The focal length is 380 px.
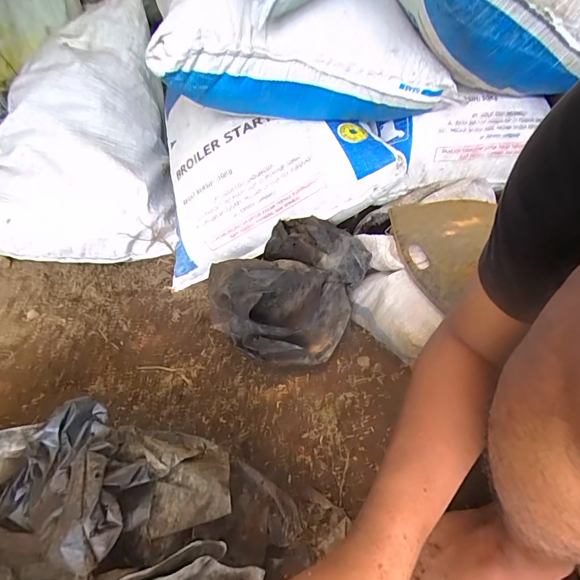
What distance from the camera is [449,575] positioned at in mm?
376

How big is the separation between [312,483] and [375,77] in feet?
2.19

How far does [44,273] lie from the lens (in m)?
0.92

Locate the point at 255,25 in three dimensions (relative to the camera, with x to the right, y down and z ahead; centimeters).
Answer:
(-4.9, -37.4, 53.4)

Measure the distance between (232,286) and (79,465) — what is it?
323 mm

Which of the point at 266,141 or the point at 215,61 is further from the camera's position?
the point at 266,141

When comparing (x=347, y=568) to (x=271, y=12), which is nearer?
(x=347, y=568)

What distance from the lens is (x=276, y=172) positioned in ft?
2.35

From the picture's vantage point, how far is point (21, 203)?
867 millimetres

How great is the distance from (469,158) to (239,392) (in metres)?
0.69

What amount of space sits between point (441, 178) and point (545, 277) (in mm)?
590

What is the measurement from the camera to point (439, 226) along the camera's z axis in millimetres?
705

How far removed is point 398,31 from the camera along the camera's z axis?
656 millimetres

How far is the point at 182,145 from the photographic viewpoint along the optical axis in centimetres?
83.3

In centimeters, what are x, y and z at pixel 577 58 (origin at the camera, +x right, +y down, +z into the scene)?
(52.8, -42.6, 69.4)

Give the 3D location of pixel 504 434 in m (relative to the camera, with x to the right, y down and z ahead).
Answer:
(0.107, 0.072, 0.188)

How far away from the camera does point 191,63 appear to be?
563 mm

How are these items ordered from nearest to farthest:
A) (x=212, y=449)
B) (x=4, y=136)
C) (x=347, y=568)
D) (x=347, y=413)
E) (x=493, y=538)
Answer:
(x=347, y=568), (x=493, y=538), (x=212, y=449), (x=347, y=413), (x=4, y=136)

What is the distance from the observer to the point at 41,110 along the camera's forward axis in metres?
0.90

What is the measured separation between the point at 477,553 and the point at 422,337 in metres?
0.27

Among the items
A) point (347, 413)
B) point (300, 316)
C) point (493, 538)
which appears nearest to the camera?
point (493, 538)

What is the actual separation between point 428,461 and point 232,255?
62.9cm

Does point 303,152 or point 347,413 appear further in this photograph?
point 303,152
